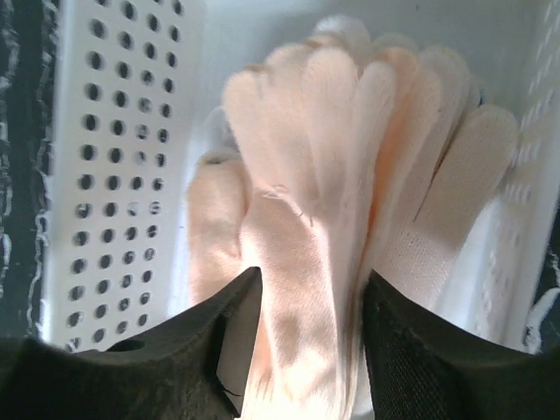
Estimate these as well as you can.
### am i left of the basket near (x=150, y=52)
A) No
B) Yes
A) No

### What's the along-axis gap between the gripper tips and the basket?
A) 8.7 centimeters
B) 13.2 centimeters
C) 5.8 centimeters
B) 13.2 centimeters

